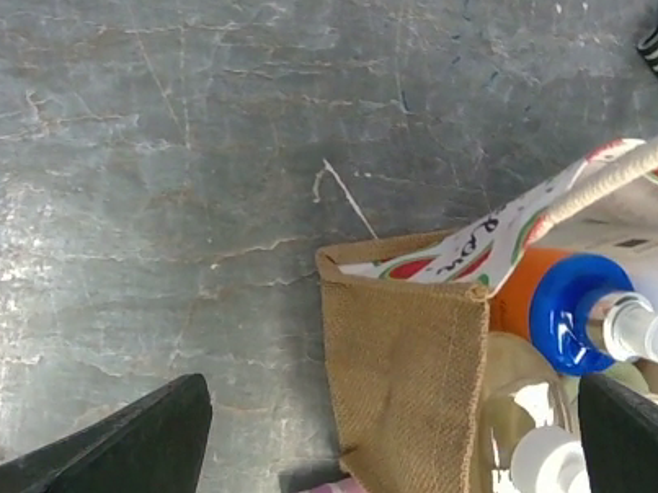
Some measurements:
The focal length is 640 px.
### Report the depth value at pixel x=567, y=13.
16.2 inches

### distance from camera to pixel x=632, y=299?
9.6 inches

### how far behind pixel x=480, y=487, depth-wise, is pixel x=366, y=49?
5.2 inches

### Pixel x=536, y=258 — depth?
11.4 inches

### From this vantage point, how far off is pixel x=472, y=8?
15.5 inches

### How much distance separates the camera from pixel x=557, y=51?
16.2 inches

